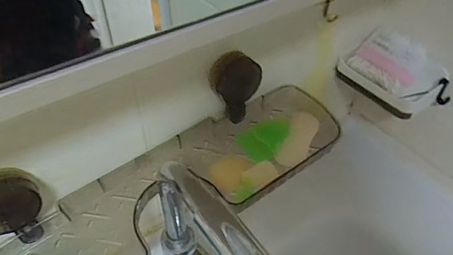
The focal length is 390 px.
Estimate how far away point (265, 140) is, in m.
0.466
